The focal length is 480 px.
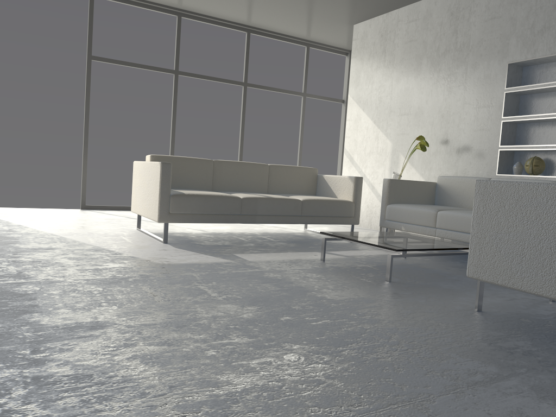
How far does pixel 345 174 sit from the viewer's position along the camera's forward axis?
6.13 m

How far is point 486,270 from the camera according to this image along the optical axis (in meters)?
2.06

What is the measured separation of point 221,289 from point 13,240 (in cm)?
176

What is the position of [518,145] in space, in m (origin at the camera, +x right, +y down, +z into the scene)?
(2.17, -0.57, 4.34)

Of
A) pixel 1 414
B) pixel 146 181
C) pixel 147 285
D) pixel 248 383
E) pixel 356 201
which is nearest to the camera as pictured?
pixel 1 414

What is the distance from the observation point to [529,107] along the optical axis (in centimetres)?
426

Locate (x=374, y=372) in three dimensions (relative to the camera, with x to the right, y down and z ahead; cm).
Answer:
(28, 48, 140)

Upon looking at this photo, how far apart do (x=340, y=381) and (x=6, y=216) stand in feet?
13.7

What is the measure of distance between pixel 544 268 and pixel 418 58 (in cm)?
376

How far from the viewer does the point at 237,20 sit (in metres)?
6.18

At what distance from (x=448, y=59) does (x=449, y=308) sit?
10.9ft

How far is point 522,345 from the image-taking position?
1.74m

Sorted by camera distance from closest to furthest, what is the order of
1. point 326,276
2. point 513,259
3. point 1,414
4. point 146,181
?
1. point 1,414
2. point 513,259
3. point 326,276
4. point 146,181

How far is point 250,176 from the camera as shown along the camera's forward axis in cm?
447

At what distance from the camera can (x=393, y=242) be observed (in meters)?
2.96

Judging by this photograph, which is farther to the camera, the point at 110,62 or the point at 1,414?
the point at 110,62

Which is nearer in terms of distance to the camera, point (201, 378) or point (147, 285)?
point (201, 378)

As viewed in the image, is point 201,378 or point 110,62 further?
point 110,62

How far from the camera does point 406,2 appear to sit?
5.19 meters

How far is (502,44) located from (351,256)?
8.00 feet

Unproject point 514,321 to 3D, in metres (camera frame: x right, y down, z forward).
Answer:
(1.01, 0.48, 2.05)

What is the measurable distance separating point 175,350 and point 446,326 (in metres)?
1.08

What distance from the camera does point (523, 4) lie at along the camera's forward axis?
13.5 ft
